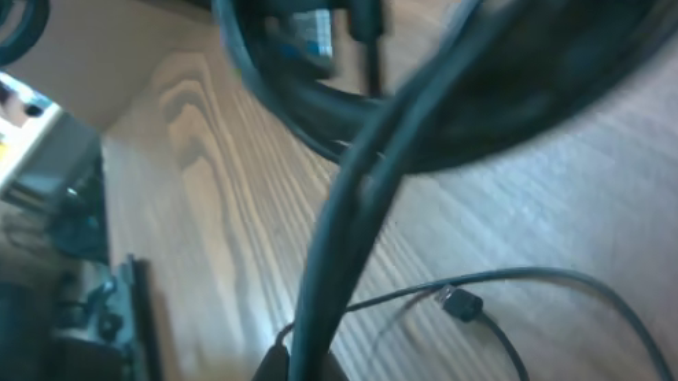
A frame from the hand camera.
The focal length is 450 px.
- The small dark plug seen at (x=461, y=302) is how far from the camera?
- about 23.5 centimeters
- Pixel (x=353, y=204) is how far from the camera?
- about 7.1 centimeters
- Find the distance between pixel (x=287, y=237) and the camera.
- about 34.5 centimeters
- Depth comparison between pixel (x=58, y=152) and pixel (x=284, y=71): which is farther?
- pixel (x=58, y=152)
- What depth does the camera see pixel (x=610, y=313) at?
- about 20.0 centimeters
